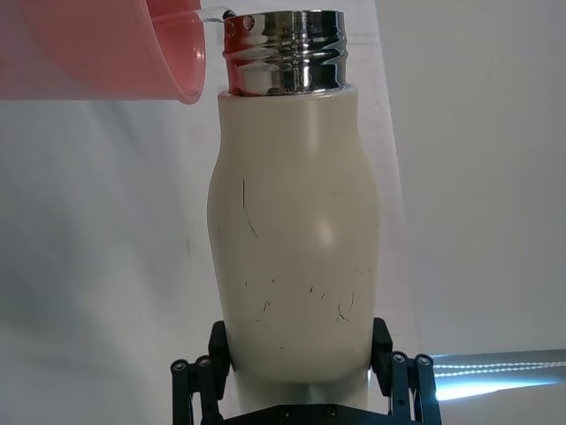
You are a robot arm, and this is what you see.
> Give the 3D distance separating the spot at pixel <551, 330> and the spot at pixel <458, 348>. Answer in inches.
~8.3 inches
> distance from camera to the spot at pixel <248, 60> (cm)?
Its depth is about 10.3 centimetres.
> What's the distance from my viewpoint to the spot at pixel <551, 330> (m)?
That's 0.773 metres.
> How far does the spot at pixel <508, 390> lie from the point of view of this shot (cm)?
The spot at pixel <508, 390> sits about 77.9 centimetres away.
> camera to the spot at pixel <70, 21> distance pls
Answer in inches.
It's 3.5 inches away.
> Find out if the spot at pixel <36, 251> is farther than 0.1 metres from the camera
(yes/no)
Yes.
